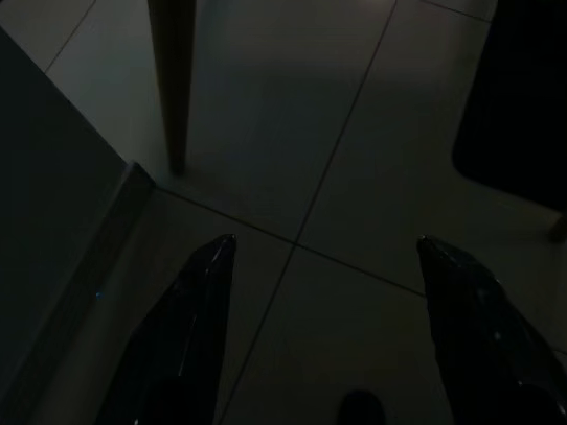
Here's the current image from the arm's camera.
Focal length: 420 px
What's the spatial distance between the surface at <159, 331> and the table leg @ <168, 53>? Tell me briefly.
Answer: Somewhere around 49 centimeters.
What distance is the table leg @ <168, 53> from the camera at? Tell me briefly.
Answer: Roughly 50 centimeters.
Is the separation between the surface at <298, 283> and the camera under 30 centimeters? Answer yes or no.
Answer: no
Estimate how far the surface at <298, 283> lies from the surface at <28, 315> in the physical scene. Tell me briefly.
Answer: approx 39 centimeters
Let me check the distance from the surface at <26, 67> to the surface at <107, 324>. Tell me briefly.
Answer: Roughly 42 centimeters in a straight line.
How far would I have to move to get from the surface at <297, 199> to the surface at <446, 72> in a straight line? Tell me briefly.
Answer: Around 40 centimeters.
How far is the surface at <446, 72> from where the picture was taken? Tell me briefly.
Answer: 82 centimeters or so.
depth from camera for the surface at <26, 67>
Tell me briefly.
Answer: 45 centimeters from the camera.
